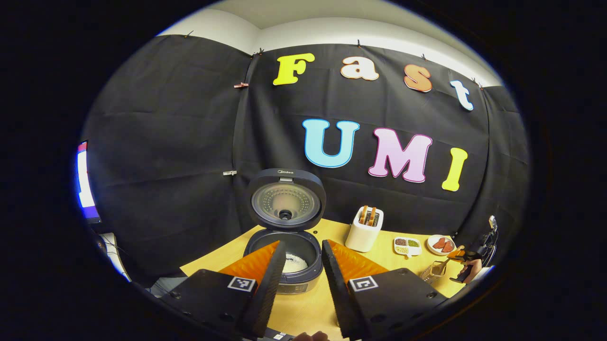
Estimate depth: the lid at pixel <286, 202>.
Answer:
436 mm
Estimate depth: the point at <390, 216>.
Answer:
780 mm
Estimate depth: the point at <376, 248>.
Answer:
576 mm
